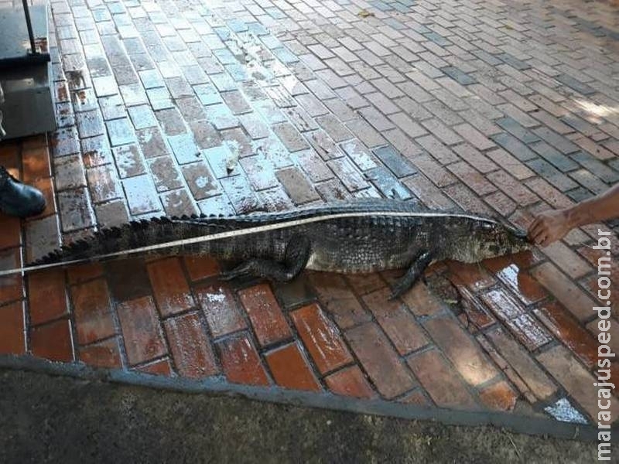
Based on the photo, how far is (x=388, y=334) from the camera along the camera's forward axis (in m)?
2.89

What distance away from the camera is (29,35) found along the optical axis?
157 inches

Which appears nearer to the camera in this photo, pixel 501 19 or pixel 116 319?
pixel 116 319

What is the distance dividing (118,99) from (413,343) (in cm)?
343

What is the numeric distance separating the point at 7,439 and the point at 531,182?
3850 mm

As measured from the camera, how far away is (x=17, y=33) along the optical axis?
14.3 ft

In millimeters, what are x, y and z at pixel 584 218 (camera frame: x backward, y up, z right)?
(-2967, 79, 1607)

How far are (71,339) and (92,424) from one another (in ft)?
1.67

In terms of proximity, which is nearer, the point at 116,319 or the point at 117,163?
the point at 116,319

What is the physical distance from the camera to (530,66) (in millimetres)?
5719

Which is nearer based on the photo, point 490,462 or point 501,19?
point 490,462

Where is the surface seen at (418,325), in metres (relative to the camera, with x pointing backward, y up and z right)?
(-2.95, -0.55, 0.64)

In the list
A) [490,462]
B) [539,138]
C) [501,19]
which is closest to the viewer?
[490,462]

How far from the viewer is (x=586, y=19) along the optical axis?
705cm

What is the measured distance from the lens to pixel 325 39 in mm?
5906

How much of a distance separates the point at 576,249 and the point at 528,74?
2.82 m

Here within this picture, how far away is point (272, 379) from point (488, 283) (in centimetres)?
153

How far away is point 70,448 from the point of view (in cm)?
233

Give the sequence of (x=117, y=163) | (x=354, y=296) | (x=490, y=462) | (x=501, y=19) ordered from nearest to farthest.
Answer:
(x=490, y=462) < (x=354, y=296) < (x=117, y=163) < (x=501, y=19)

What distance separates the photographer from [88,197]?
11.6 ft

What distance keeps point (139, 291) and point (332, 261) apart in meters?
1.16

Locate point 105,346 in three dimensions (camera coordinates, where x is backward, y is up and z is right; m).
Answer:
(-2.70, -0.61, -1.08)

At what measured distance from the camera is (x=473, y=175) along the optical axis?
13.4ft
